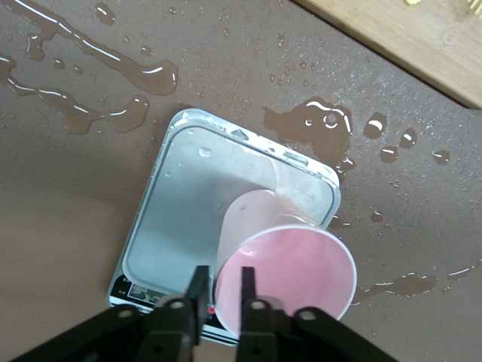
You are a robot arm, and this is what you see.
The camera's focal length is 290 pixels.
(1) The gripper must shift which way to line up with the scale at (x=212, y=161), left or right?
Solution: Easy: left.
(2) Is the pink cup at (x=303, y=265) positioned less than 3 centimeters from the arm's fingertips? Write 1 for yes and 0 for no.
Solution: 0
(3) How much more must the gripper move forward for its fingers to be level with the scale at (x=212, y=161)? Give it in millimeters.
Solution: Around 53 millimeters forward.
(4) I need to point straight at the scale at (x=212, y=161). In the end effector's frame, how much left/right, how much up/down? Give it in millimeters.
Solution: It's 12 millimeters left and 74 millimeters up.
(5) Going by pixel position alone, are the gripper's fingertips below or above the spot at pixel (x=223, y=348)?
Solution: In the camera image, the gripper's fingertips are above the spot at pixel (x=223, y=348).
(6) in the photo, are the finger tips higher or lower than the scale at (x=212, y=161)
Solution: The finger tips are lower in the photo.
